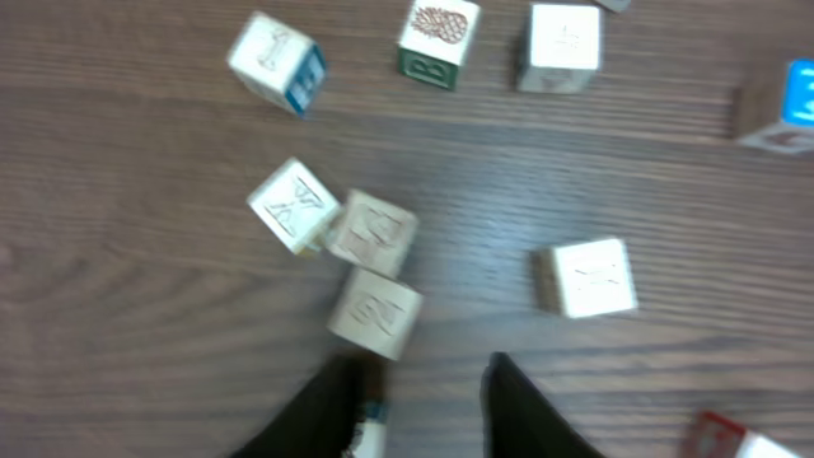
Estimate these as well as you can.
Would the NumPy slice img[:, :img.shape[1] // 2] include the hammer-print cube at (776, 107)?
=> No.
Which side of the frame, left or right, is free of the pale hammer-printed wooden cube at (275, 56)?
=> Right.
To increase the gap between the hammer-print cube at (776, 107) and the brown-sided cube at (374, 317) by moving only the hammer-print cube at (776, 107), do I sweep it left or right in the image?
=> Right.
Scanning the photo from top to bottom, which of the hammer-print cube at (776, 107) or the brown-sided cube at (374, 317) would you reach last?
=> The brown-sided cube.
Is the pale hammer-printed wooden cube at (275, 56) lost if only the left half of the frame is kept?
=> No.
